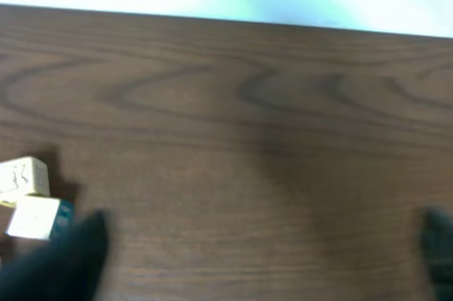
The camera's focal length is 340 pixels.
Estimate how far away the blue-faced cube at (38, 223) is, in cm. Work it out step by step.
Physical size ≈ 3.1 cm
Edges: (37, 239), (42, 197)
Size in the image = √((42 − 37)² + (239 − 197)²) = 42 px
Depth = focal length × physical size ÷ size in the image = 340 × 3.1 ÷ 42 = 25.1 cm
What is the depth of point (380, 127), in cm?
36.2
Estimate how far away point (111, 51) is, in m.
0.36
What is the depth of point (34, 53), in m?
0.35
